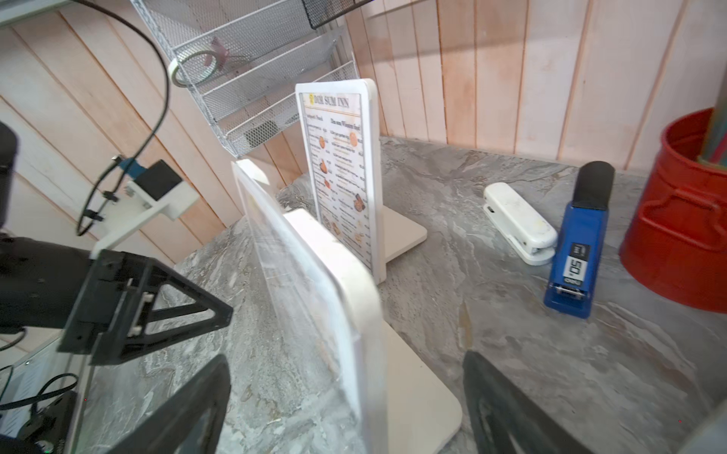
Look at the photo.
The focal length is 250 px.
How long is it, the blue stapler? (Unit: m) Number only.
=> 0.152
I'd like to know the distance between the blue stapler at [571, 284] and the SPECIAL MENU sheet at [331, 111]. (Unit: m) Number only.
=> 0.273
Figure out whether the SPECIAL MENU sheet or the blue stapler is nearer the camera.
=> blue stapler
